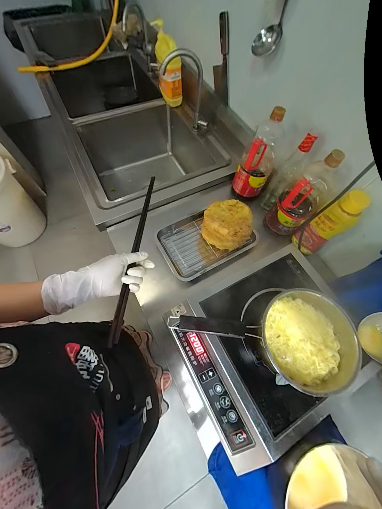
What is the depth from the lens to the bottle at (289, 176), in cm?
63.9
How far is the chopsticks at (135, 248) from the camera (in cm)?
40.8
